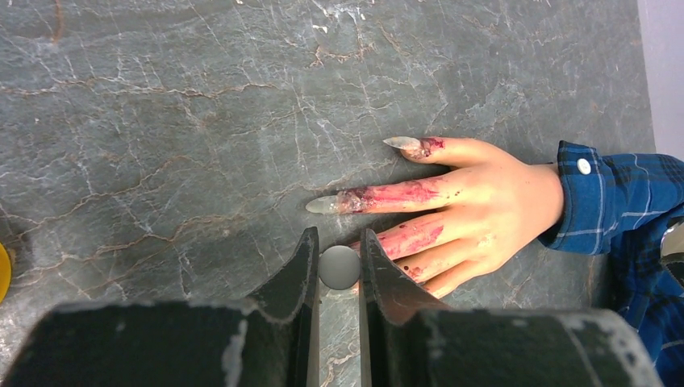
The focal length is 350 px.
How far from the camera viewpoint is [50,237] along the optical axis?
11.6 centimetres

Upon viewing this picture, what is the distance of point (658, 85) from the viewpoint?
60.2cm

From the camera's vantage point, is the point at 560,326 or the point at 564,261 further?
the point at 564,261

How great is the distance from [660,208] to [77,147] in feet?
1.657

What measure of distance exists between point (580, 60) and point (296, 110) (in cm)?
39.4

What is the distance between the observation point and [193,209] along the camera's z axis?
0.143 metres

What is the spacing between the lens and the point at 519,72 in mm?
314

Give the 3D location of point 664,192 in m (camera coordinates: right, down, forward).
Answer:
(0.342, -0.002, 0.372)

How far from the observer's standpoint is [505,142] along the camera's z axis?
28.9cm

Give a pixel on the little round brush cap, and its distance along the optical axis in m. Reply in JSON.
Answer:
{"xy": [339, 267], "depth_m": 0.120}

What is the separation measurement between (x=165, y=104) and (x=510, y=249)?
20.7 cm

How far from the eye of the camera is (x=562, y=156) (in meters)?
0.250

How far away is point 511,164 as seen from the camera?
0.229 meters

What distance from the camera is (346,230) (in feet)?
0.615

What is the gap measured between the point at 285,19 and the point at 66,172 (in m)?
0.118

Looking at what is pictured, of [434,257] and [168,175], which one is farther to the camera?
[434,257]

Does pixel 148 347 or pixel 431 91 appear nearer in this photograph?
pixel 148 347

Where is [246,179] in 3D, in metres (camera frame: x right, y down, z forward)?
(-0.046, -0.007, 0.157)
